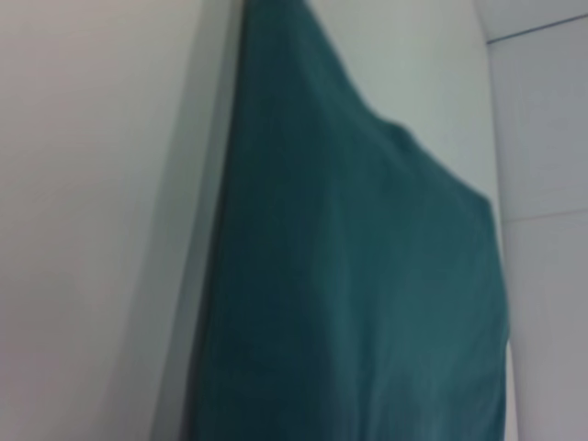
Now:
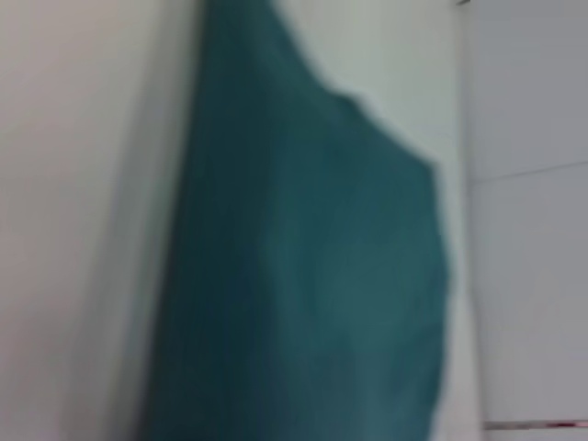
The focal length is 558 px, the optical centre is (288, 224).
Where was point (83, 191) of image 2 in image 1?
[139, 188]
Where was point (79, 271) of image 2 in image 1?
[130, 279]
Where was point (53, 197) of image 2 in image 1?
[107, 192]
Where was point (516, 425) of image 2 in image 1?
out of view
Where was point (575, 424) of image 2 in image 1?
out of view
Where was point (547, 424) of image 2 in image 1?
out of view
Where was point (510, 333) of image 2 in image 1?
[557, 379]
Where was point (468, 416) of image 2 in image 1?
out of view
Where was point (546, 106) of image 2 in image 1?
out of view
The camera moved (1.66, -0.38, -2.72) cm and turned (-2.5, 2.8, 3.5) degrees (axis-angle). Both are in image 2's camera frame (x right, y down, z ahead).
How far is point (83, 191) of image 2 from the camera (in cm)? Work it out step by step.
Same point in image 1: (139, 188)
Lens distortion: small
Without the rotation = (139, 188) rotated by (2.5, -2.8, -3.5) degrees = (106, 173)
Disparity in x = 106 - 83 = 23 px
Pixels from centre = 106 - 288 = -182 px
Depth = (focal length * move right - pixels from centre * move ahead) / disparity = (558 * 1.66 - (-182) * (-2.72)) / 23 = (926.28 - 495.04) / 23 = 431.24 / 23 = 18.7 cm
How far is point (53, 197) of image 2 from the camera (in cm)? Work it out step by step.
Same point in image 1: (107, 192)
Lens distortion: small
Without the rotation = (107, 192) rotated by (2.5, -2.8, -3.5) degrees = (73, 179)
Disparity in x = 73 - 53 = 20 px
Pixels from centre = 73 - 288 = -215 px
Depth = (focal length * move right - pixels from centre * move ahead) / disparity = (558 * 1.66 - (-215) * (-2.72)) / 20 = (926.28 - 584.8) / 20 = 341.48 / 20 = 17.1 cm
